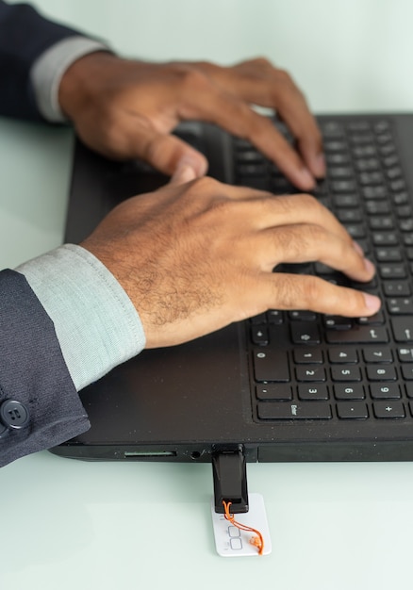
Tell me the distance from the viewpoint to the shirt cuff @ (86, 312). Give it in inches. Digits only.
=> 25.4
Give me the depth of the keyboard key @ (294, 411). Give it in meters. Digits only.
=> 0.643
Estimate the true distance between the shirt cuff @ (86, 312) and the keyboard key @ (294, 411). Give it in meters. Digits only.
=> 0.112
